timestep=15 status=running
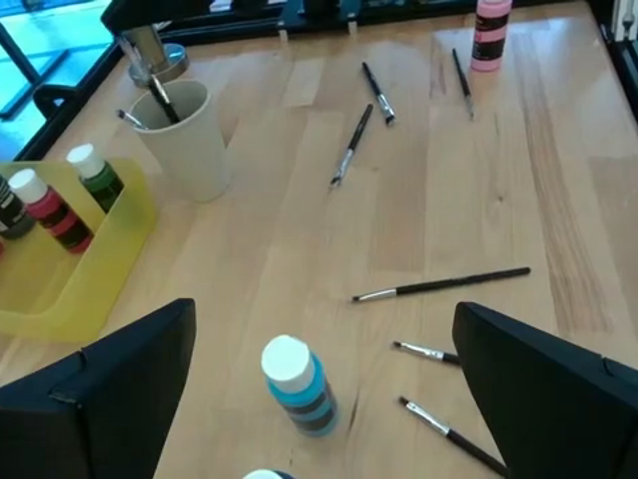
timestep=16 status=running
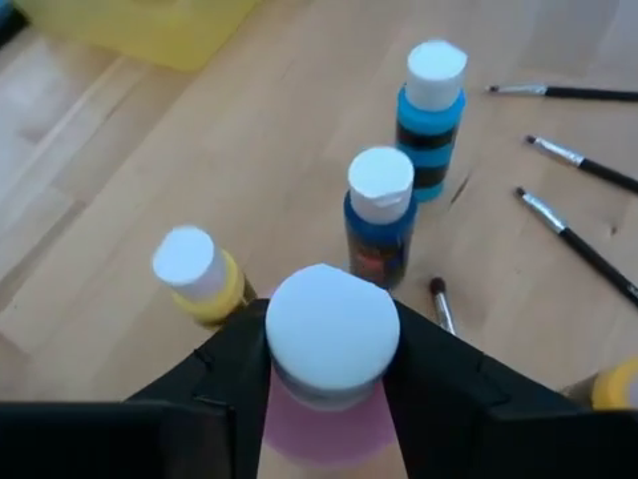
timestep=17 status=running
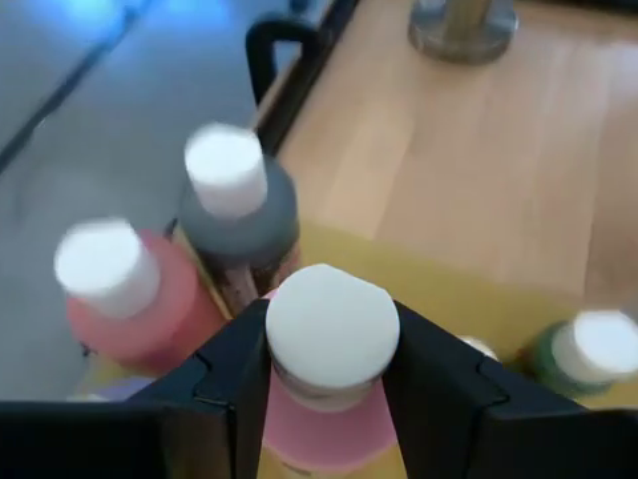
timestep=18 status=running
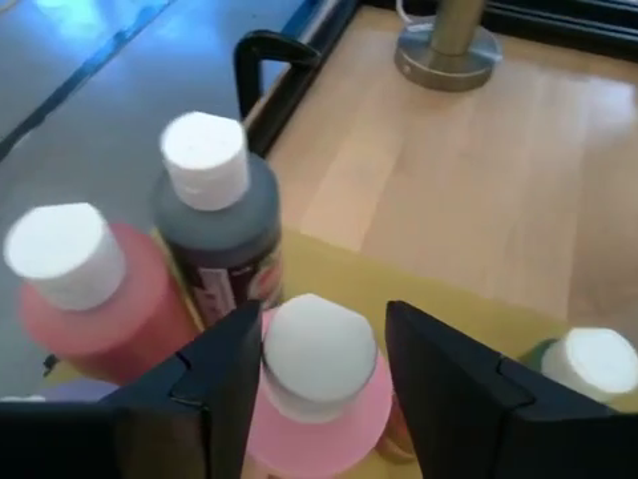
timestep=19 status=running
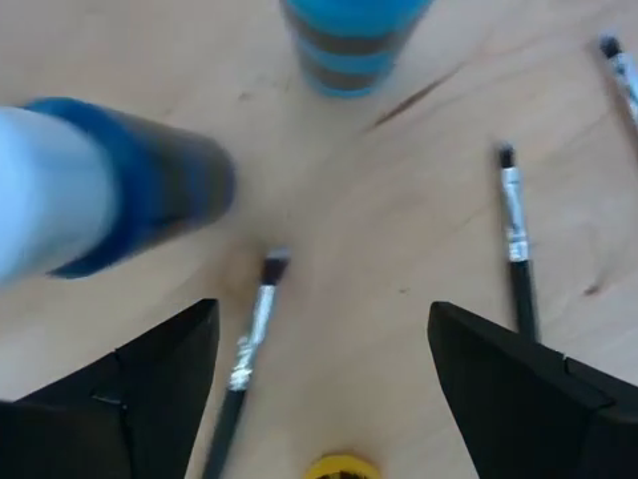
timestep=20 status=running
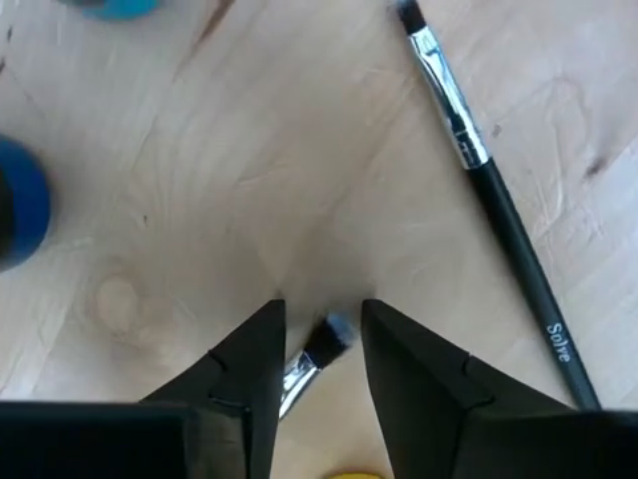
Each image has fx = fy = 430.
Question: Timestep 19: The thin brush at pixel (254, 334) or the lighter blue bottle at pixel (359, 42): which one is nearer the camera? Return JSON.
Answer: {"result": "lighter blue bottle"}

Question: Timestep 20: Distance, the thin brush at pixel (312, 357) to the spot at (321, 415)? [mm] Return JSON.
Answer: {"result_mm": 19}

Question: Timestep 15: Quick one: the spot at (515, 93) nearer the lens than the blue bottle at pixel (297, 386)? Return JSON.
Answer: {"result": false}

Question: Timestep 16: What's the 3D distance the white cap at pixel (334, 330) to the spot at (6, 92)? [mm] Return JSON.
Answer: {"result_mm": 459}

